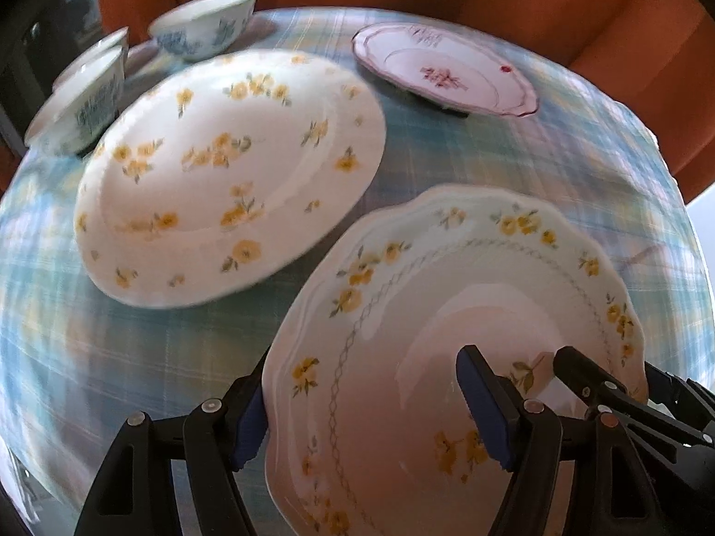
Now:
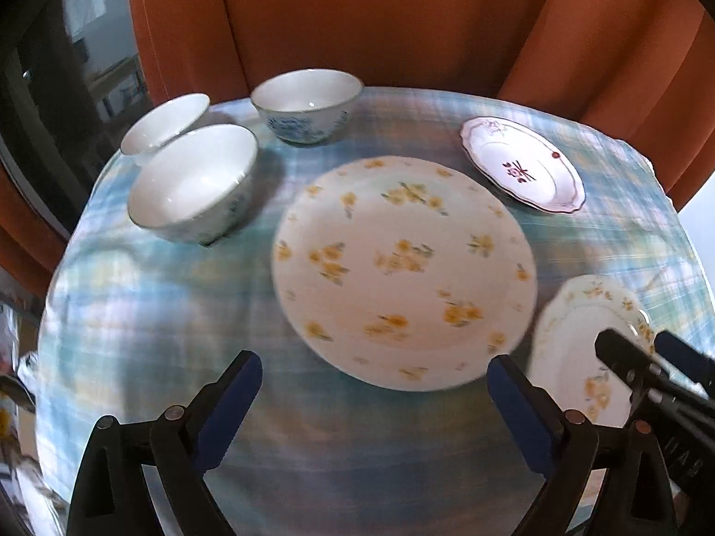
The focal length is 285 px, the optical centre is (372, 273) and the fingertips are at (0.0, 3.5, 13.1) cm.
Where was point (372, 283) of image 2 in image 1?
[167, 179]
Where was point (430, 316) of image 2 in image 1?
[206, 217]
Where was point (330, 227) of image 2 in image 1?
[154, 125]
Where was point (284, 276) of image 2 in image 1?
[89, 172]
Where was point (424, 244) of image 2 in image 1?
[247, 136]
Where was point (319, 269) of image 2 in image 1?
[124, 166]
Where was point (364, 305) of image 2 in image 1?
[146, 201]
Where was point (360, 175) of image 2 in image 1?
[204, 72]
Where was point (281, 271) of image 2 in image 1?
[89, 168]
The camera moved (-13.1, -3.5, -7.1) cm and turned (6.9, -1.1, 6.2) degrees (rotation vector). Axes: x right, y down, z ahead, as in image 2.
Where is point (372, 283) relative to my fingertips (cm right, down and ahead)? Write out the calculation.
Same point in image 1: (167, 179)
Lens distortion: too large to triangulate
Depth: about 21.9 cm
Right of the camera = (x - centre x) * depth / focal length = (372 - 372) * 21.9 / 285 = 0.0 cm
Down from the camera = (y - centre y) * depth / focal length = (283 - 273) * 21.9 / 285 = 0.8 cm
From the fingertips = (right, down, depth) - fingertips = (0.0, 0.8, 21.9) - (0.0, 3.5, 13.1) = (0.0, -2.7, 8.8) cm
Between the fingers? no
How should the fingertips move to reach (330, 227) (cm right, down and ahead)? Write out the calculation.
Same point in image 1: (154, 125)
Lens distortion: too large to triangulate
Depth: about 22.5 cm
Right of the camera = (x - centre x) * depth / focal length = (330 - 372) * 22.5 / 285 = -3.3 cm
Down from the camera = (y - centre y) * depth / focal length = (227 - 273) * 22.5 / 285 = -3.6 cm
From the fingertips = (right, down, depth) - fingertips = (-3.3, -3.6, 22.5) - (0.0, 3.5, 13.1) = (-3.3, -7.1, 9.4) cm
Between the fingers? no
